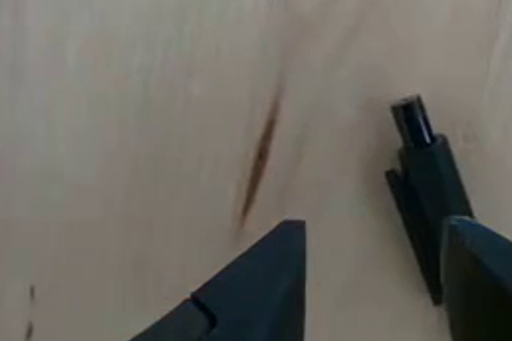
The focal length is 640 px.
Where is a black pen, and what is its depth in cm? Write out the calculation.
Pixel: (421, 193)
Edges: (400, 208), (464, 185)
Span in the image = sqrt((464 - 400)^2 + (208 - 185)^2) = 68 px
Actual span ≈ 1.5 cm
Depth = focal length * actual span / span in the image = 640 * 1.5 / 68 = 14.1 cm
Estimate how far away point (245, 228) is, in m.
0.135
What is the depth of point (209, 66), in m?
0.131
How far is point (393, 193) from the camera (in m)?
0.140
